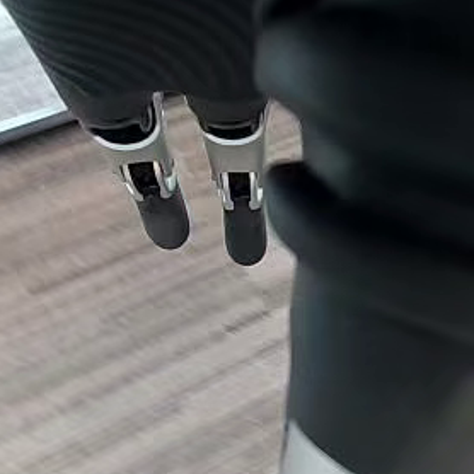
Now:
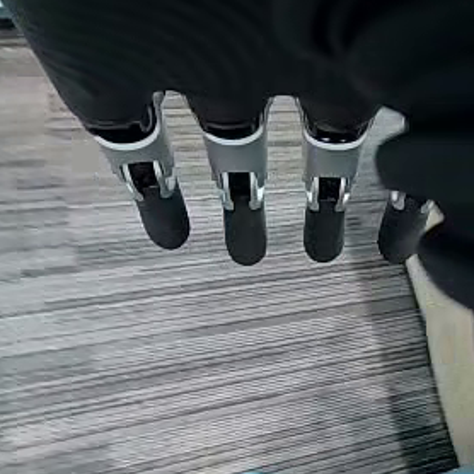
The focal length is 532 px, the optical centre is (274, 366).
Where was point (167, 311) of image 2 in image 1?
hidden
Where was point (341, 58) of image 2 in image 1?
on the gripper
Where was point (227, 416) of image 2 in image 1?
hidden
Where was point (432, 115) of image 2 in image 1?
on the gripper
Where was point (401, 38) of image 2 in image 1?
on the gripper
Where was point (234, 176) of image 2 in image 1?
on the gripper
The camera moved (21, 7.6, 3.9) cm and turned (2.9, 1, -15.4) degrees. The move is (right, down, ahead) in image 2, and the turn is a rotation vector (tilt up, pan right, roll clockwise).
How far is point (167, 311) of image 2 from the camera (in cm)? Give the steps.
In image 1: hidden, so can't triangulate
Depth by eye: about 60.5 cm
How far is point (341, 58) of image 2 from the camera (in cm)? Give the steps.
In image 1: it moves with the camera, so can't triangulate
Depth by eye: about 6.2 cm
